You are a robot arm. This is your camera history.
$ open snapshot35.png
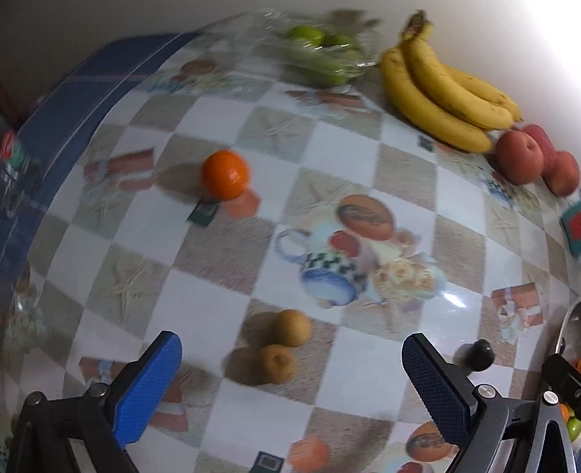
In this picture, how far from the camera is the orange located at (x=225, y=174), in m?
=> 0.19m
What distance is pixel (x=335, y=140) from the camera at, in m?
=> 0.25m
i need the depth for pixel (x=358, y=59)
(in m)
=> 0.24m
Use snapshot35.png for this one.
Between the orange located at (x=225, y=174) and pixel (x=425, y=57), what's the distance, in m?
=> 0.26m
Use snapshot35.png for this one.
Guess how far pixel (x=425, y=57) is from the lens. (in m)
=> 0.22m
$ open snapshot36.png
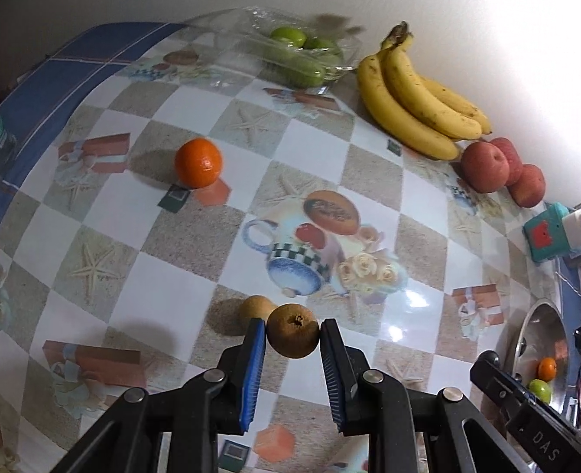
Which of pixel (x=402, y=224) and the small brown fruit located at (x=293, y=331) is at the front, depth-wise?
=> The small brown fruit located at (x=293, y=331)
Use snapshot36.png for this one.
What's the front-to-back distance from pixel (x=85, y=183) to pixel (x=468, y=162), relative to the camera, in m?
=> 0.11m
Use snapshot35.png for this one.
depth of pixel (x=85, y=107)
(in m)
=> 0.27m
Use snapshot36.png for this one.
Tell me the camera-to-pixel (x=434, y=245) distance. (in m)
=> 0.24m
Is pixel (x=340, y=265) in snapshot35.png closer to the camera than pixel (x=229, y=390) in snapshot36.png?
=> Nope
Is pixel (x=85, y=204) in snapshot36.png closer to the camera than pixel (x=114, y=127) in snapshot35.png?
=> Yep
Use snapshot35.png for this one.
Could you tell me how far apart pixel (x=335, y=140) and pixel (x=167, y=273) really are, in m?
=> 0.19m
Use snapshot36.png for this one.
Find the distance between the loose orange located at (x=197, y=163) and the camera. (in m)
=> 0.19m
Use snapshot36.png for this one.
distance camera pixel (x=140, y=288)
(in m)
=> 0.17m
